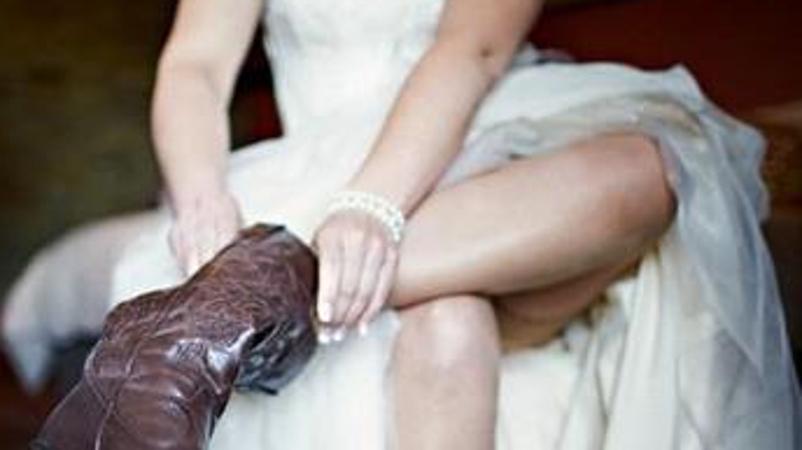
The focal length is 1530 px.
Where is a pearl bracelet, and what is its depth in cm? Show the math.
Pixel: (369, 208)
Opposite edges: (334, 197), (404, 222)
Apparent span = sqrt((404 - 334)^2 + (222 - 197)^2) = 74 px
Physical span: about 7.2 cm
Distance = focal length * physical span / apparent span = 1530 * 7.2 / 74 = 148.9 cm
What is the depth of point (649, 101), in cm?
162.9
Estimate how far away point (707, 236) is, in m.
1.554
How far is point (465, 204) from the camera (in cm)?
151.0
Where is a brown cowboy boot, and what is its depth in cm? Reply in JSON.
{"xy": [178, 418], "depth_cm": 128.6}
